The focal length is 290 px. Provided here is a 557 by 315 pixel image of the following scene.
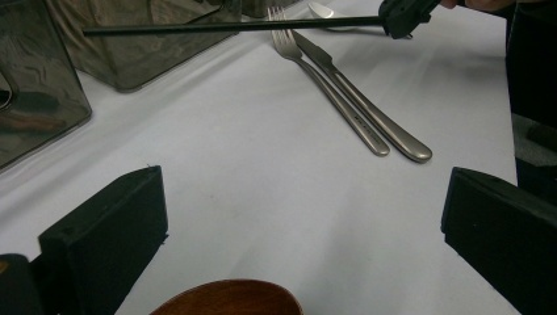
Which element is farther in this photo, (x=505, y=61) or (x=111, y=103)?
(x=505, y=61)

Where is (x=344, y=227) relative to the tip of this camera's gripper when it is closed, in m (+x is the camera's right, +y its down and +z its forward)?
(0.026, 0.032, 0.042)

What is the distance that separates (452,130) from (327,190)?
130mm

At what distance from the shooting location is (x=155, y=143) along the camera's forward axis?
0.179 m

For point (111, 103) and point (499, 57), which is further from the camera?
point (499, 57)

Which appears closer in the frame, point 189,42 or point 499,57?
point 189,42

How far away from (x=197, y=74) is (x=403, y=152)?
17.1 centimetres

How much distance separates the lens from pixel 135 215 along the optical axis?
7.2 centimetres

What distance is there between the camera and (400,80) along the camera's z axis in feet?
0.878

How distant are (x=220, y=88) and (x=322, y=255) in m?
0.149

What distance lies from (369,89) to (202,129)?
0.489 feet

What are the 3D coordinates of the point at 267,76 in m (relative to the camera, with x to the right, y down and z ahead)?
(-0.008, -0.069, 0.244)

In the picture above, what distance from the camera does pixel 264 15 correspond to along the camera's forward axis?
319 millimetres

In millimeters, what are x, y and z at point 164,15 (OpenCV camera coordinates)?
(-80, -102, 202)

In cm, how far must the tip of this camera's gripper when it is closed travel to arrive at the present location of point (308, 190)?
5.8

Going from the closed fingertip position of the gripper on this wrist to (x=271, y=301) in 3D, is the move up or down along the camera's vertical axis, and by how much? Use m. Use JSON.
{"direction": "down", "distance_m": 0.048}

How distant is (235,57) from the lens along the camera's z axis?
25.9cm

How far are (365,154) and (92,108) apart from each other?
189mm

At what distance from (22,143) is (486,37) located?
0.496 metres

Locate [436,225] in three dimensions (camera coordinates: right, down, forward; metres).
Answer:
(0.091, 0.039, 0.162)

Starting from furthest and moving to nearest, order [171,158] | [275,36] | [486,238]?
[275,36], [171,158], [486,238]

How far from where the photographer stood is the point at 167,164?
0.554 ft

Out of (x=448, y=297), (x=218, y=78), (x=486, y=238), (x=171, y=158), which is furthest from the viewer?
(x=218, y=78)

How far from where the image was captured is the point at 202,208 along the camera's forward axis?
15.2 cm

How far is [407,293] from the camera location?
134 millimetres

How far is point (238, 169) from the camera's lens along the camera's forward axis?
0.172m

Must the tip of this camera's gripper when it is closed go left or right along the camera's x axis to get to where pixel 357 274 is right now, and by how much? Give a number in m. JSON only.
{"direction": "right", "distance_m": 0.028}
